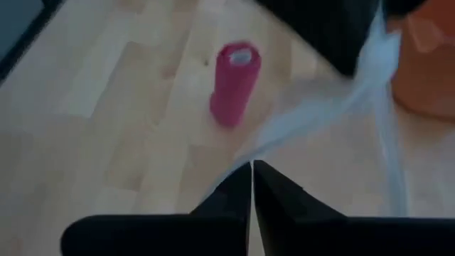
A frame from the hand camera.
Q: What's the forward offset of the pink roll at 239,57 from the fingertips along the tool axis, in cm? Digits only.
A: 13.9
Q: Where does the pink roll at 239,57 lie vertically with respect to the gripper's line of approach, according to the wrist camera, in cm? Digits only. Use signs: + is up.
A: 4.1
